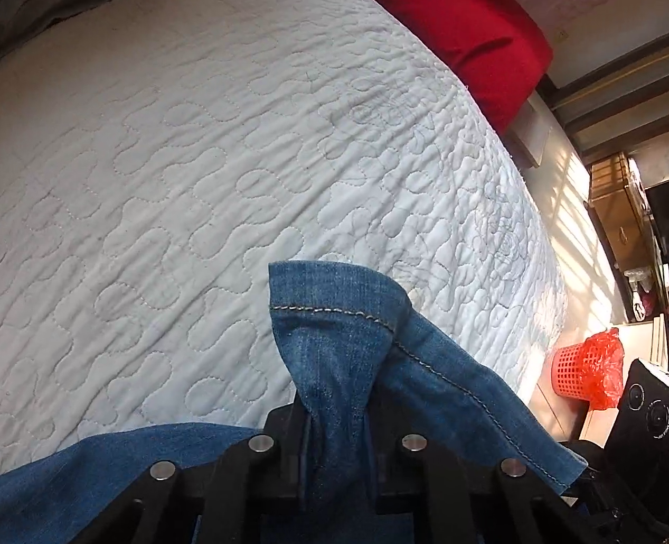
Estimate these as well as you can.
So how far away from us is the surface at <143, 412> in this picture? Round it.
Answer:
0.14m.
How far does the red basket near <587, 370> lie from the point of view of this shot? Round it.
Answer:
0.93m.
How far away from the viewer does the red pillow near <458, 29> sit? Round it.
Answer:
0.41m.
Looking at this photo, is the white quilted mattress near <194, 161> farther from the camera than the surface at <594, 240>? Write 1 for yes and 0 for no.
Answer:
0
